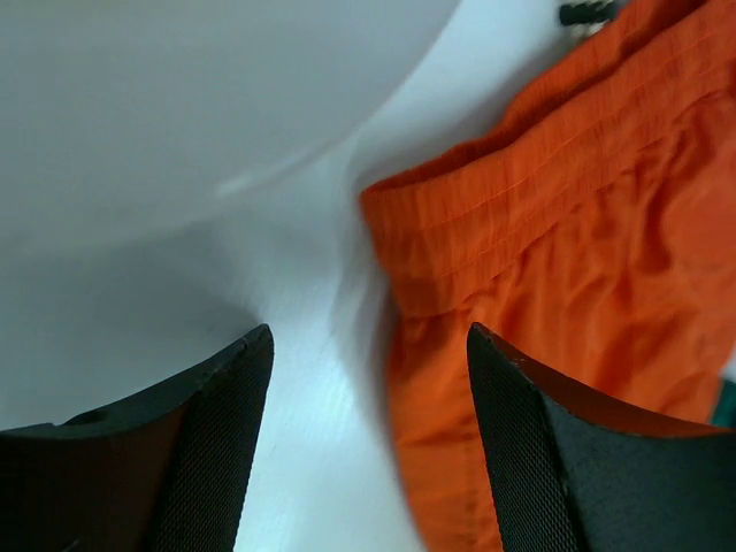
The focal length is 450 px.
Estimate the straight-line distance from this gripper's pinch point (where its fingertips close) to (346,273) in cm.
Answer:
2.3

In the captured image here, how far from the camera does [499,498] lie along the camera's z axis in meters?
0.114

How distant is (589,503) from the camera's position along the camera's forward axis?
67 mm

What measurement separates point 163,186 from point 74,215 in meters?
0.022

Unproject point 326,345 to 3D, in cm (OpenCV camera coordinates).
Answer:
(-1.7, 2.5, 16.3)

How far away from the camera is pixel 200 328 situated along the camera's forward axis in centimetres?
13.5

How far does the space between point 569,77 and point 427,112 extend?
70mm

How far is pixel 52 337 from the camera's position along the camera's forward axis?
0.112 m

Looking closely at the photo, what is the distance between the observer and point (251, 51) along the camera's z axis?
12.3cm

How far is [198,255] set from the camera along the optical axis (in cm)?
12.9

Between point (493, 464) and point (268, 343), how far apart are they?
76 millimetres

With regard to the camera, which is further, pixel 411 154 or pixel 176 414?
pixel 411 154

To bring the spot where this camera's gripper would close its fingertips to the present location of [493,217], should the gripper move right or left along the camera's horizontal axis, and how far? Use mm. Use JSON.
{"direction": "right", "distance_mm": 43}

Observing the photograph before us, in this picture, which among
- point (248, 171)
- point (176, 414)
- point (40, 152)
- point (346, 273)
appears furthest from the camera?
point (346, 273)

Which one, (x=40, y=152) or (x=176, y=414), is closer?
(x=176, y=414)

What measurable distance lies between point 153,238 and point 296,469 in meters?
0.101

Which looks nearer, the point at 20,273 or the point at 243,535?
the point at 20,273

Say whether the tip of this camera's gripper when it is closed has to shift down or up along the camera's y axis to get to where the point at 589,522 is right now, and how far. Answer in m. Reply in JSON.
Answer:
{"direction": "down", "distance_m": 0.020}

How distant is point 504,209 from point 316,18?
8.6cm

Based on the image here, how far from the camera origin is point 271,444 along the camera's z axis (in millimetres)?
160

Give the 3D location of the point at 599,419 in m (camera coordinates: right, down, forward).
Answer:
(0.036, 0.023, 0.073)

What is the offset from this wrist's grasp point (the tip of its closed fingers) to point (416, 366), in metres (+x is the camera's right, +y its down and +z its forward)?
(0.017, 0.014, 0.011)

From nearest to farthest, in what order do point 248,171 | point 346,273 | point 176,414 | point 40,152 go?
point 176,414, point 40,152, point 248,171, point 346,273

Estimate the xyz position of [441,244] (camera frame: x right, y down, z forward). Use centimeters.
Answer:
(2.2, -1.1, 14.9)

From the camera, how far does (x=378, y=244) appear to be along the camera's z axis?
0.157m

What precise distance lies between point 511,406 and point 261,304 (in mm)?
81

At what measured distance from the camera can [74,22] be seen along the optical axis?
0.099 m
